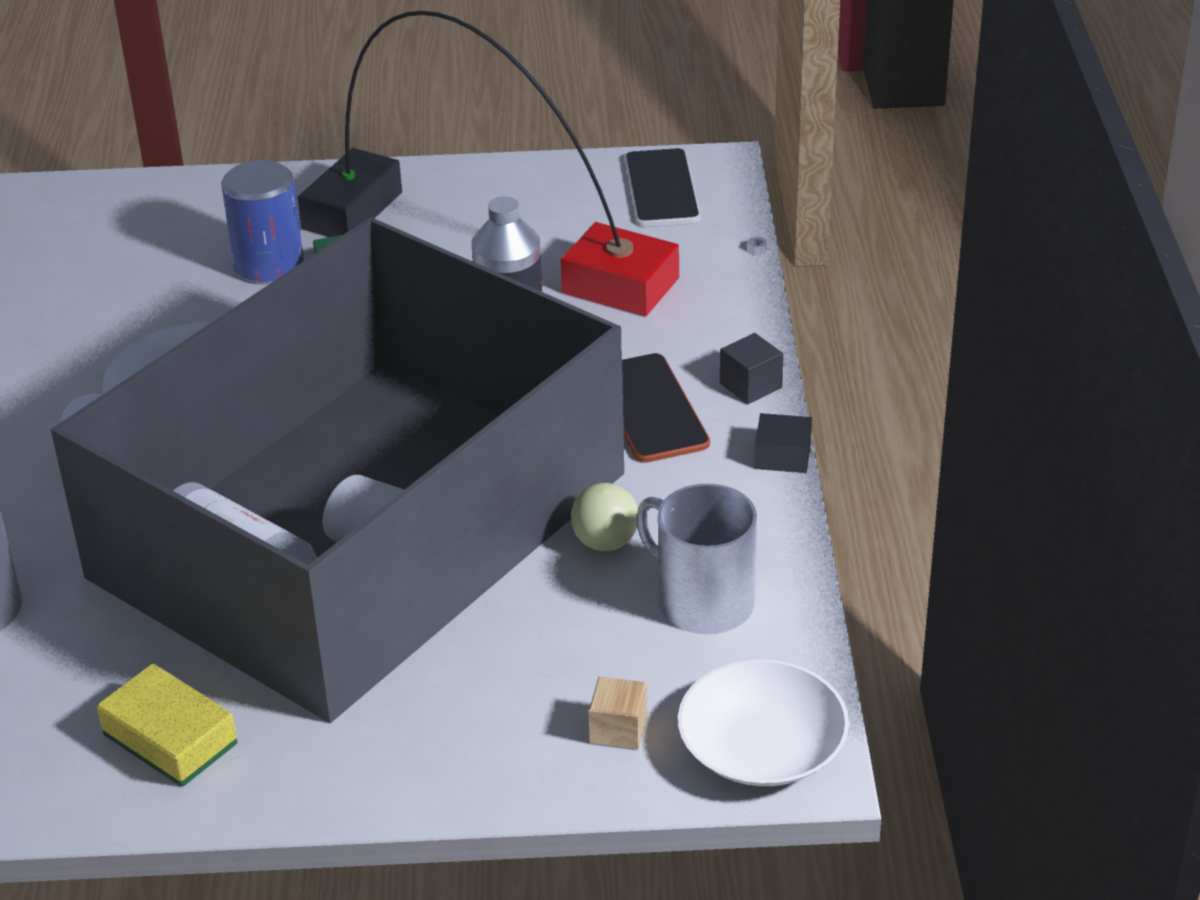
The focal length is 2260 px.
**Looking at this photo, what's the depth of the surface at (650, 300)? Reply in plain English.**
The range from the camera to the surface at (650, 300) is 2.30m.

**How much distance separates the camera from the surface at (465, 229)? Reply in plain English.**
The z-distance from the camera to the surface at (465, 229) is 2.44m.

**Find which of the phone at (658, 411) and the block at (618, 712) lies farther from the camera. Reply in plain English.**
Between the phone at (658, 411) and the block at (618, 712), the object deeper in the scene is the phone.

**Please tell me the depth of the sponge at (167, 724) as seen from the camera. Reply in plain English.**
Seen from the camera, the sponge at (167, 724) lies at a depth of 1.83m.

